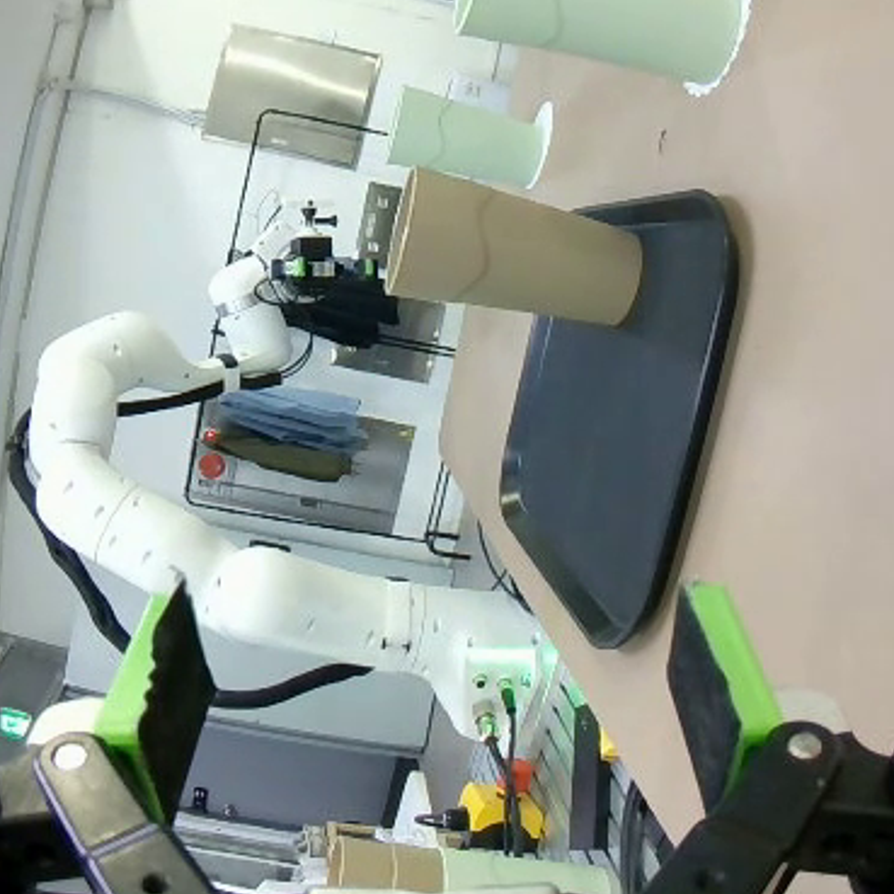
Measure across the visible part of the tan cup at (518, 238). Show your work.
True span ≈ 7.1 cm
Edges: (509, 309), (524, 199)
Span in the image = √((524 − 509)² + (309 − 199)²) = 111 px
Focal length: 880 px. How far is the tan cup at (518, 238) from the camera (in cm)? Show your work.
Distance = focal length × true span ÷ span in the image = 880 × 7.1 ÷ 111 = 56.3 cm
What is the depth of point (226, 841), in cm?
330.9
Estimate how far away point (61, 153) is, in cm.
408.6
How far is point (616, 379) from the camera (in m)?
0.565
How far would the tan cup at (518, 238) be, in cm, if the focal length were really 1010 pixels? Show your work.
Distance = focal length × true span ÷ span in the image = 1010 × 7.1 ÷ 111 = 64.6 cm
